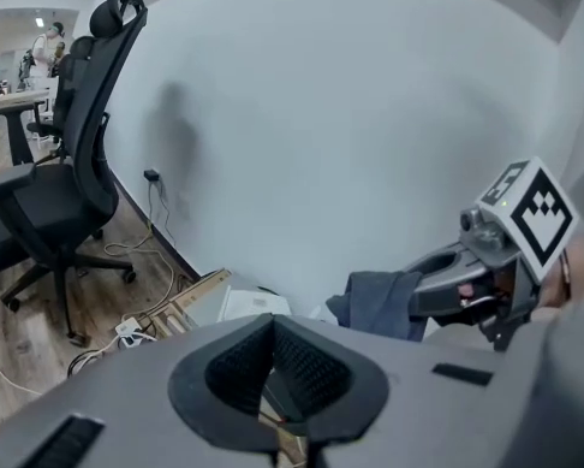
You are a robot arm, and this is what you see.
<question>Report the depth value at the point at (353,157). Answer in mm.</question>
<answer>approx. 367 millimeters</answer>
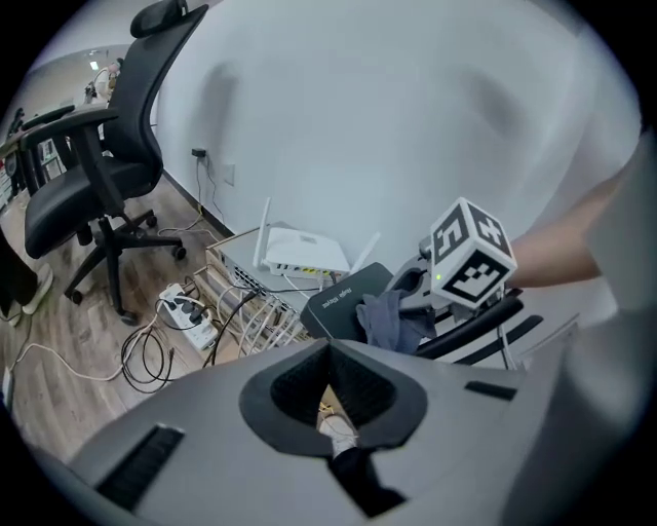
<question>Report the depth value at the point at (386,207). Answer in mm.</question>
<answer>approx. 361 millimeters</answer>
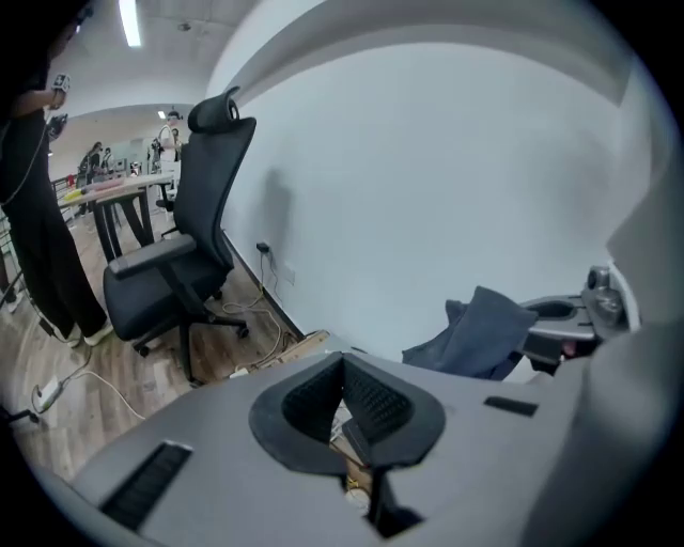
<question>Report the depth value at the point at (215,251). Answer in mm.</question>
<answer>approx. 552 millimeters</answer>
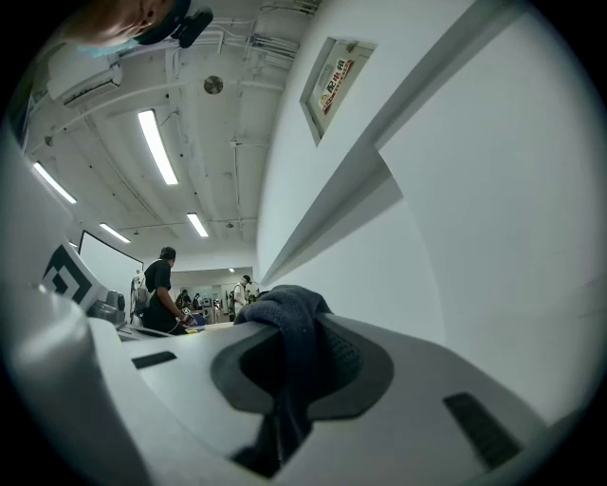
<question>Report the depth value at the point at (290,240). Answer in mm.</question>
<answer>approx. 1068 millimeters</answer>
